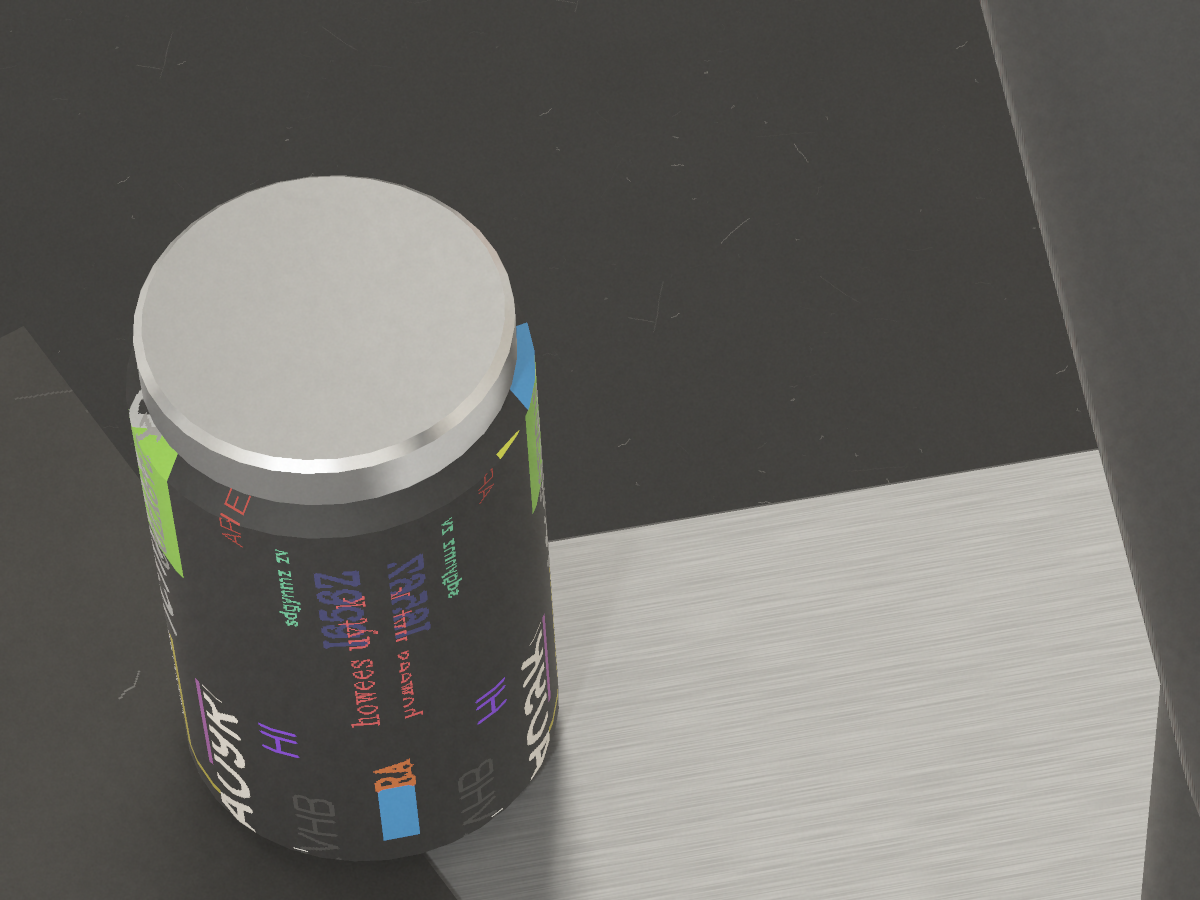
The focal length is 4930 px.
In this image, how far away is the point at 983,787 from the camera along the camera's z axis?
3.779 feet

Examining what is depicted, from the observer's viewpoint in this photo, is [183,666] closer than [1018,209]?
Yes

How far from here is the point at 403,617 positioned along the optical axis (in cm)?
106.3

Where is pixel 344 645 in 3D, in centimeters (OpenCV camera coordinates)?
(-5.5, 4.2, 106.8)

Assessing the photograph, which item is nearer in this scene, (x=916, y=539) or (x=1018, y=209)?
(x=916, y=539)

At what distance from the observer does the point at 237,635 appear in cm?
107.5

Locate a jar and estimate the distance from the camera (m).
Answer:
[347,515], 1.036 m

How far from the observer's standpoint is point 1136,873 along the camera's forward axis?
3.727 ft

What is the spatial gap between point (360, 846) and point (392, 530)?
119 millimetres

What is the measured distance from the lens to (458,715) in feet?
3.613

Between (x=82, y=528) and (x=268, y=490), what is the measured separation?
0.183 m

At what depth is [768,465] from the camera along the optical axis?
2.384 metres

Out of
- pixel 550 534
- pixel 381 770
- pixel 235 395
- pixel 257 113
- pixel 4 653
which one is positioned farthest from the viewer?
pixel 257 113

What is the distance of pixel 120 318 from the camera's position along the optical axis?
245.4cm

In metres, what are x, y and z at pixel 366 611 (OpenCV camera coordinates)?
(-0.050, 0.035, 1.058)

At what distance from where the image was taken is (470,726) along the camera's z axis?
3.633ft

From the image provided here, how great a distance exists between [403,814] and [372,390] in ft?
0.427

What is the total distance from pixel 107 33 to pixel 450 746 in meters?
1.506
